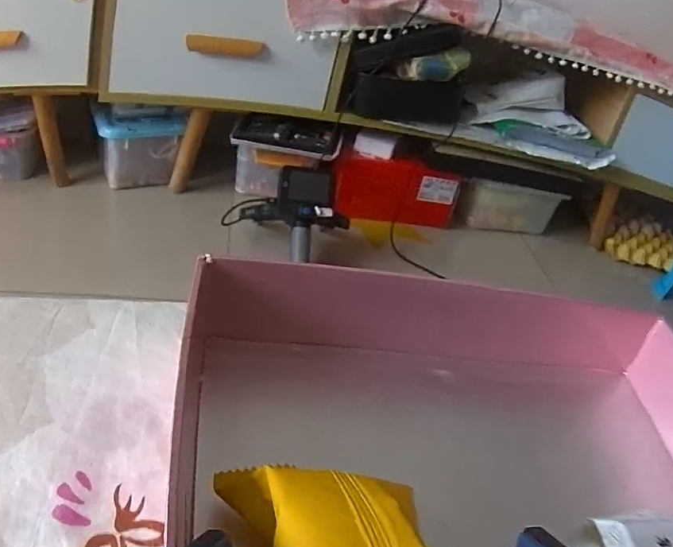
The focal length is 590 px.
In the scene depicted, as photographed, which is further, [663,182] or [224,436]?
[663,182]

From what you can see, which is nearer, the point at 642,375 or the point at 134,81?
the point at 642,375

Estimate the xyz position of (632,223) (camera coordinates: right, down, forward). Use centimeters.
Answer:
(69.9, -14.7, 130.2)

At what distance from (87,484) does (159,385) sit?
60mm

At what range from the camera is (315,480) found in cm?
16.6

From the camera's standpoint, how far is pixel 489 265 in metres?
1.07

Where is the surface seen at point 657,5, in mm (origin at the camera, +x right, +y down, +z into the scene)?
(715, -667, 1143)

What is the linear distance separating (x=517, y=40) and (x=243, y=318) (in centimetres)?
87.3

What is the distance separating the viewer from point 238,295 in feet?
0.85

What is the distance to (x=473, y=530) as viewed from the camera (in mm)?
211

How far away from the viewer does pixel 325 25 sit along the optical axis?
887mm

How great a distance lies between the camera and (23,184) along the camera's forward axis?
1.00m

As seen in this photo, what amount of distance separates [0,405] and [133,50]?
79.3 cm

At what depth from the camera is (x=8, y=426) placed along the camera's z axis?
8.42 inches

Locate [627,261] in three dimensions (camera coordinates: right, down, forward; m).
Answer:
(0.653, -0.048, 1.237)

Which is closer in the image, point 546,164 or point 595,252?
point 546,164

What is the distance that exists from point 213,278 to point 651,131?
1075 millimetres

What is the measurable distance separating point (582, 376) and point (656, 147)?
37.82 inches

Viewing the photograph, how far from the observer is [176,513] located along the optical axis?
146 mm

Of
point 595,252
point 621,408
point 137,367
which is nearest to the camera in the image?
point 137,367

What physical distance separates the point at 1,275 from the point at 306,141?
0.54 meters

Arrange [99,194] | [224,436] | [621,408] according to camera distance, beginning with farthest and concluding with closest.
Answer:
1. [99,194]
2. [621,408]
3. [224,436]

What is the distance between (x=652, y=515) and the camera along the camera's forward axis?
0.712ft
